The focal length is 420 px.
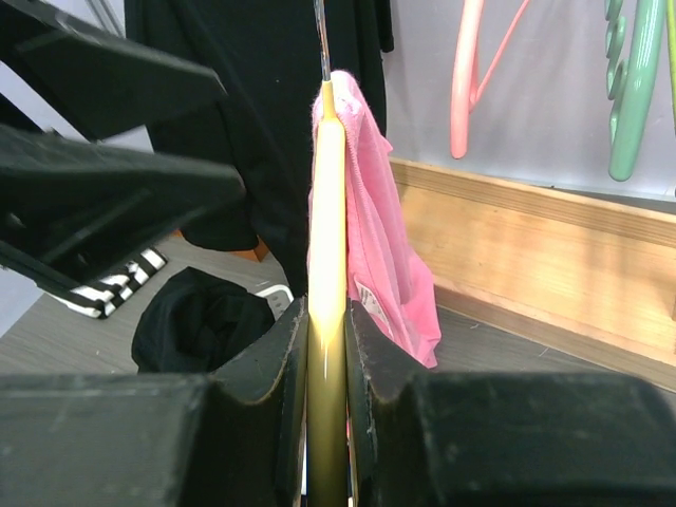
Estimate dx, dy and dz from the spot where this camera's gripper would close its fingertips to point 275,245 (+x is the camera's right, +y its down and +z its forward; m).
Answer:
(-0.067, -0.033, 0.350)

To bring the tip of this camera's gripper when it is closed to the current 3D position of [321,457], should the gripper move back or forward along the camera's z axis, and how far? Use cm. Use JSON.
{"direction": "back", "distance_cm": 4.4}

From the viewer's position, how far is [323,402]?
0.11 metres

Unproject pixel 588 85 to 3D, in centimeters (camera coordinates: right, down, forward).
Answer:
(37.3, -25.2, 59.6)

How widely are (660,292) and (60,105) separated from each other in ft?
2.22

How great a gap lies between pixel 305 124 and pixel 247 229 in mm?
142

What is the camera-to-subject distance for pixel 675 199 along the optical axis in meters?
0.66

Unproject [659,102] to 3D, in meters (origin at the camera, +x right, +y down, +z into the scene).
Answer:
(0.461, -0.219, 0.578)

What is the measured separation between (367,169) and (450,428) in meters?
0.19

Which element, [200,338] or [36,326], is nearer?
[200,338]

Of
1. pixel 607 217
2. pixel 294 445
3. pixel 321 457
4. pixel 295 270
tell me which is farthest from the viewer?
pixel 607 217

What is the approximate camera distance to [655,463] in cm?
3.0

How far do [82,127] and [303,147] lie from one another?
1.026 ft

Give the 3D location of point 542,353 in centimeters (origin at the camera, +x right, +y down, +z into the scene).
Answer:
(27.0, 12.2, 52.9)

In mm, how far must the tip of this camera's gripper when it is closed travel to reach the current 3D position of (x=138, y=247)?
85

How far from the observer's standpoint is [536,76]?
0.62 metres

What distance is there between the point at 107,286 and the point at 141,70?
65.0 centimetres

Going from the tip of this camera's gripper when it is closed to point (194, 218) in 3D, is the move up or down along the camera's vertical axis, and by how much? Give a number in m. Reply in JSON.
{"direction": "up", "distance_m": 0.035}

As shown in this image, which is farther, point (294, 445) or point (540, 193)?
point (540, 193)

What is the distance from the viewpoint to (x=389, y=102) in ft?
2.50

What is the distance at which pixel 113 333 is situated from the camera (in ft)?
2.27

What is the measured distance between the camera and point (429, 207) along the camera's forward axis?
726mm

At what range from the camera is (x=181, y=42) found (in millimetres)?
350

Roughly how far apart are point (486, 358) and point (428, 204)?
298 mm

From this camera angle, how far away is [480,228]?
2.211ft

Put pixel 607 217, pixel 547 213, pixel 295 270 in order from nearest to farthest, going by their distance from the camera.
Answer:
pixel 295 270 < pixel 607 217 < pixel 547 213

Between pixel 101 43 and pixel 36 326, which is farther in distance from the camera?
pixel 36 326
